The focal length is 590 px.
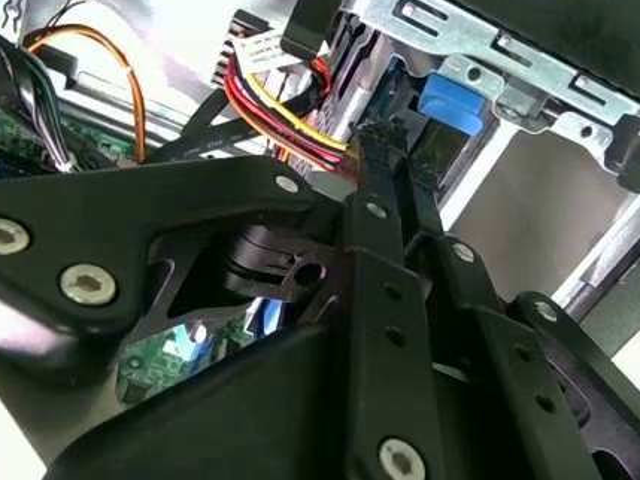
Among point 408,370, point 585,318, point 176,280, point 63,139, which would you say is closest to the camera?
point 408,370

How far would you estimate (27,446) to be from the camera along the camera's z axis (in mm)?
64

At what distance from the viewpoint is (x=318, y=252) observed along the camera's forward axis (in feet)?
0.369

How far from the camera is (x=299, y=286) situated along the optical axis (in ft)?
0.379

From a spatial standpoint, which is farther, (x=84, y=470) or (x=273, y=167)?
(x=273, y=167)

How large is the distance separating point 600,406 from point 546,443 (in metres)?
0.032

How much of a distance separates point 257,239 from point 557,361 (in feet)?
0.193

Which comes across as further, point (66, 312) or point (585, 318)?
point (585, 318)

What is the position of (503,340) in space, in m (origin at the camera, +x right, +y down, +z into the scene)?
(0.029, 0.016, 0.094)

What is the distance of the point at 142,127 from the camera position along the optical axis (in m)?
0.283

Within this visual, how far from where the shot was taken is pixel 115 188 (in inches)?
3.49

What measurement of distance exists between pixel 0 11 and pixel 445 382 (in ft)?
0.757

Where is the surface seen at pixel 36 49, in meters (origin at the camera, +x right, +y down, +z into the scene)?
(-0.143, -0.096, 0.298)

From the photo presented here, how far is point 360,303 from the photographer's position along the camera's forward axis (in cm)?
8.6

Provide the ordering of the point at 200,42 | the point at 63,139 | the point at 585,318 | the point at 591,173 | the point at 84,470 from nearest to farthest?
the point at 84,470 → the point at 585,318 → the point at 591,173 → the point at 63,139 → the point at 200,42

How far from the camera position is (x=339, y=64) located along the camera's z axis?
8.43 inches

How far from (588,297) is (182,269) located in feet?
0.409

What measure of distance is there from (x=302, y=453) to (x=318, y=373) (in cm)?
1.4

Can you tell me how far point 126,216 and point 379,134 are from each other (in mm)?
85

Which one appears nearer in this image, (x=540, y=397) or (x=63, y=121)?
(x=540, y=397)

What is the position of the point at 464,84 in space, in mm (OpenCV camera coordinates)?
(36, -39, 146)

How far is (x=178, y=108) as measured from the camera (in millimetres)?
317

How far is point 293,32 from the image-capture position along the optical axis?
0.426 ft
